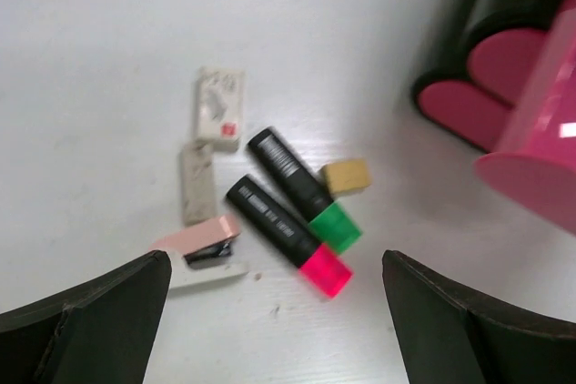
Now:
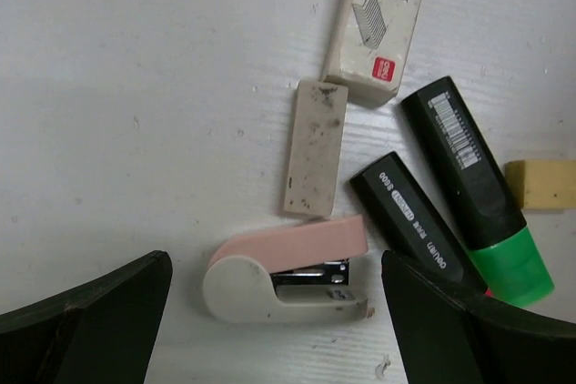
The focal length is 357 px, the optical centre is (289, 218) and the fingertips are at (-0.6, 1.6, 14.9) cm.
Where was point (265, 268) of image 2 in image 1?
[180, 253]
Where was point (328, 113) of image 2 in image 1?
[201, 160]
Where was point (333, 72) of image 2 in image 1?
[198, 137]
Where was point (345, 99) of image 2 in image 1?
[211, 150]
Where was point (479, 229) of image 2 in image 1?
[306, 209]
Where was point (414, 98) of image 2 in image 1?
[252, 142]
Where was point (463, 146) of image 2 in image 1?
[285, 163]
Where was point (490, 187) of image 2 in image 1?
[306, 183]
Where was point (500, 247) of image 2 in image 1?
[322, 216]
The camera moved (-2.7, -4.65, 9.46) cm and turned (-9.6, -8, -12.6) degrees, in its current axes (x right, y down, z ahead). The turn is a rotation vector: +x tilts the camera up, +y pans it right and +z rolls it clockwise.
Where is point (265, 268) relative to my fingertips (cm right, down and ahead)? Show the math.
Same point in image 1: (180, 253)
Lens distortion: small
Without the rotation = (180, 253) rotated by (9.6, 8, 12.6) degrees = (234, 175)
Parallax in y = 175 - 268 = -93 px
Pixels from centre = 175 - 218 = -43 px
Depth = (focal length * move down - pixels from centre * move ahead) / parallax = (357 * (-4.65) - (-43) * 9.46) / (-93) = (-1660.05 - (-406.78)) / (-93) = -1253.27 / (-93) = 13.5 cm
Right of the camera = (x - centre x) * depth / focal length = (265 - 289) * 13.5 / 357 = -0.9 cm
Down from the camera = (y - centre y) * depth / focal length = (268 - 218) * 13.5 / 357 = 1.9 cm
Offset = (right, down, depth) - fingertips = (-0.9, 1.9, 13.5) - (-0.6, 1.6, 14.9) = (-0.3, 0.3, -1.4) cm
Is that point where the fingertips would close? maybe
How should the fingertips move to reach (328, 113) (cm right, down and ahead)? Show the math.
Same point in image 1: (201, 160)
Lens distortion: small
Without the rotation = (201, 160) rotated by (9.6, 8, 12.6) degrees = (271, 86)
Parallax in x = 271 - 328 = -57 px
Pixels from centre = 271 - 289 = -18 px
Depth = (focal length * move right - pixels from centre * move ahead) / parallax = (357 * (-2.7) - (-18) * 9.46) / (-57) = (-963.9 - (-170.28)) / (-57) = -793.62 / (-57) = 13.9 cm
Right of the camera = (x - centre x) * depth / focal length = (328 - 289) * 13.9 / 357 = 1.5 cm
Down from the camera = (y - centre y) * depth / focal length = (113 - 218) * 13.9 / 357 = -4.1 cm
Offset = (right, down, depth) - fingertips = (1.5, -4.1, 13.9) - (-0.6, 1.6, 14.9) = (2.1, -5.7, -1.0) cm
Is that point where the fingertips would close? no
